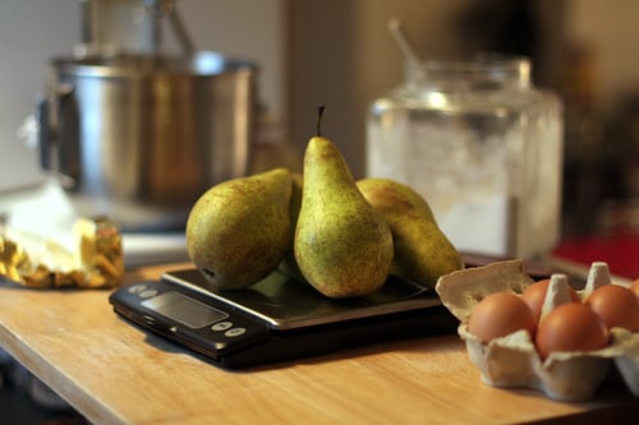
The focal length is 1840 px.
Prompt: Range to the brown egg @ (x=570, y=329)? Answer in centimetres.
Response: 113.5

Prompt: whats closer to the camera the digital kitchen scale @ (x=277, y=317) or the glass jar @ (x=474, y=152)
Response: digital kitchen scale

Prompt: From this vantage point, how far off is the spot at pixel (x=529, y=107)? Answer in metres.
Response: 1.679

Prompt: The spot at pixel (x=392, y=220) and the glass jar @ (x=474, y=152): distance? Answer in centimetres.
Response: 36.9

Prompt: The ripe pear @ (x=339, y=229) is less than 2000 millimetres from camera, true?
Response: yep

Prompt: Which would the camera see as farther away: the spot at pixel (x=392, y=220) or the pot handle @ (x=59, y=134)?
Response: pot handle @ (x=59, y=134)

